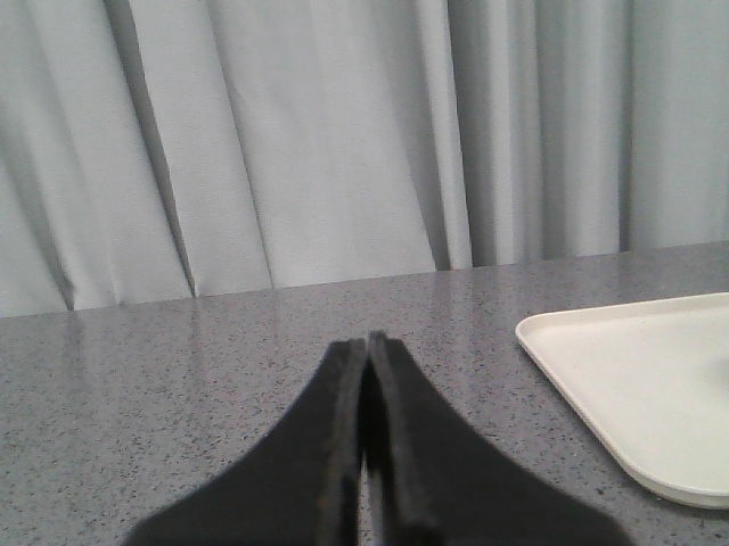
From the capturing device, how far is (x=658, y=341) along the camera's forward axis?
401mm

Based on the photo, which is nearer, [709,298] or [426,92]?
[709,298]

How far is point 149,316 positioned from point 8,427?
0.21 m

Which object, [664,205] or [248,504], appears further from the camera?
[664,205]

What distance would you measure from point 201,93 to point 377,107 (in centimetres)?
18.6

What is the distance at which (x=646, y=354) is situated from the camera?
38.6 cm

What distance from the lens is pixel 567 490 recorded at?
0.26 metres

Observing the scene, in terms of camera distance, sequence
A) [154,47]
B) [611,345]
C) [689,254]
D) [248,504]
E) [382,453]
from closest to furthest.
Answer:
[248,504], [382,453], [611,345], [154,47], [689,254]

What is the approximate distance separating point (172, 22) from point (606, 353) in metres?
0.50

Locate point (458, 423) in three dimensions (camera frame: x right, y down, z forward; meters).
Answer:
(0.014, 0.026, 0.083)

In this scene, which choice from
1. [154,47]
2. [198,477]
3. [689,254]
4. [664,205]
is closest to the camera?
[198,477]

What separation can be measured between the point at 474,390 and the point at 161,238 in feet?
1.33

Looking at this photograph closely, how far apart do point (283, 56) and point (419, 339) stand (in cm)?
34.2

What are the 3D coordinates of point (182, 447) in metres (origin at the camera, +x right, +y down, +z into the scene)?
(-0.110, 0.120, 0.338)

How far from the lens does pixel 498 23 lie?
604 mm

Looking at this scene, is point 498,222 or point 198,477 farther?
point 498,222

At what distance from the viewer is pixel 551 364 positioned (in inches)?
15.09

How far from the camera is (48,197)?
611 mm

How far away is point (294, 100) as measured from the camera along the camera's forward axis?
611mm

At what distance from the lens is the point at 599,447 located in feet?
0.96

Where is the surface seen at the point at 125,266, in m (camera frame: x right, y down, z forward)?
(-0.266, 0.021, 0.625)

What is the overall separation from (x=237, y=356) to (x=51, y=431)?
14.0cm

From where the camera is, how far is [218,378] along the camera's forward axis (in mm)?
428
